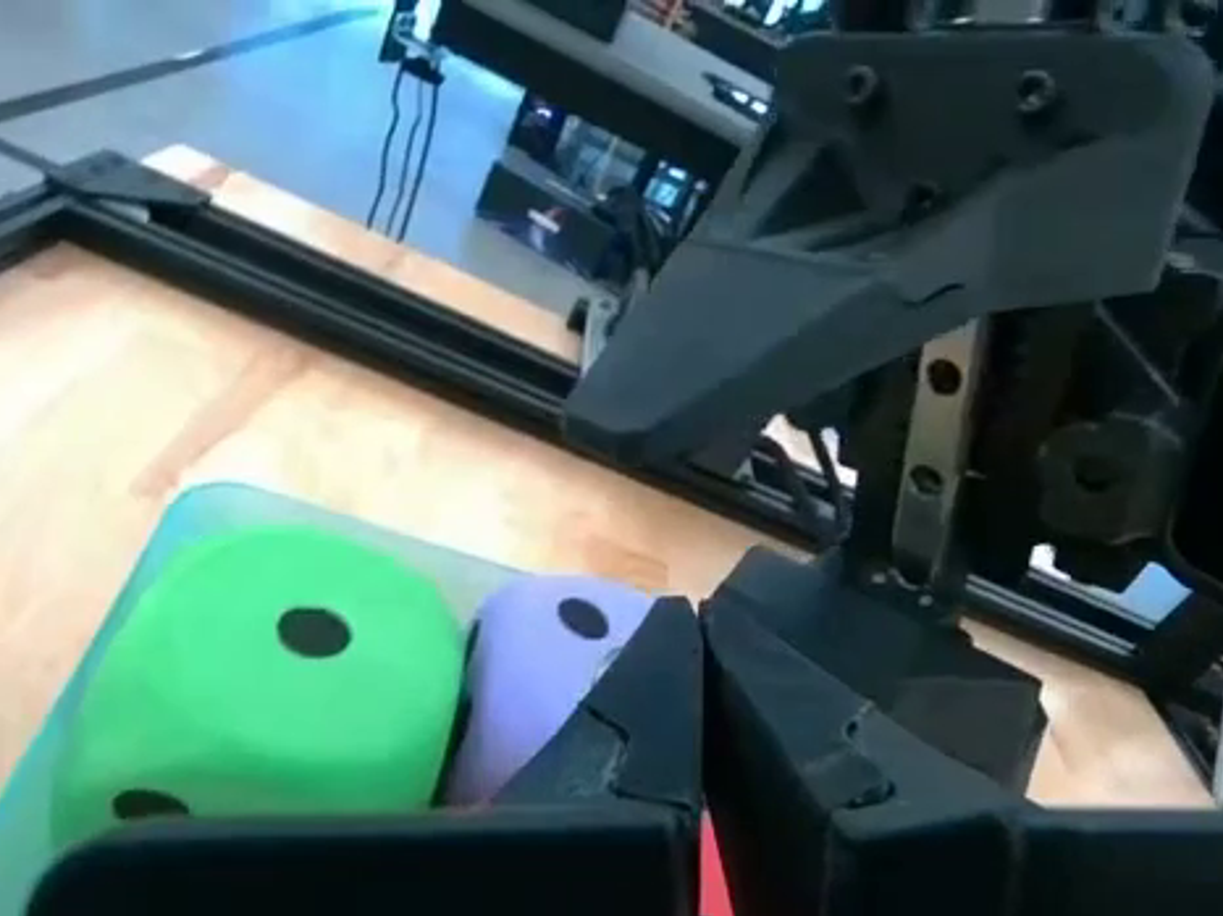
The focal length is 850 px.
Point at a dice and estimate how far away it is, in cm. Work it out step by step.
Position in the image: (269, 707)
Edges: (82, 693), (463, 655)
Size in pixels = sqrt((463 - 82)^2 + (693 - 655)^2) = 383 px
True size ≈ 8.7 cm
Distance = focal length * true size / size in pixels = 850 * 8.7 / 383 = 19.3 cm
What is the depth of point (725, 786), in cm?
8.8
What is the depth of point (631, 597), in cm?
27.9
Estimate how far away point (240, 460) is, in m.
0.366
